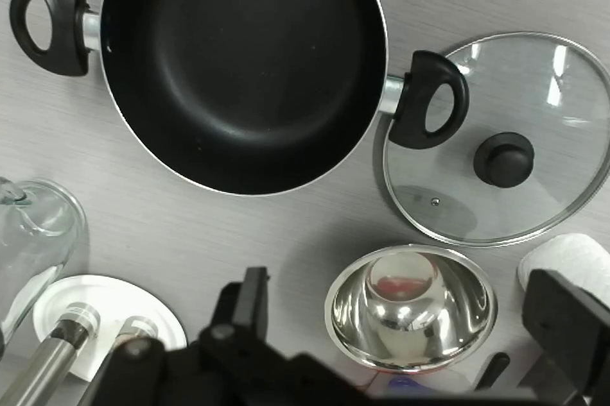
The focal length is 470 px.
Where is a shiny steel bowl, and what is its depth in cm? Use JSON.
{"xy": [408, 321], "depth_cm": 61.6}
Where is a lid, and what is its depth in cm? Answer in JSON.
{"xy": [568, 174], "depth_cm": 52.6}
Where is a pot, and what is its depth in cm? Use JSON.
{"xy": [240, 96], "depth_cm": 51.1}
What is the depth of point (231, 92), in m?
0.509
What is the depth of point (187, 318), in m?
0.681
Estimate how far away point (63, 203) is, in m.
0.591
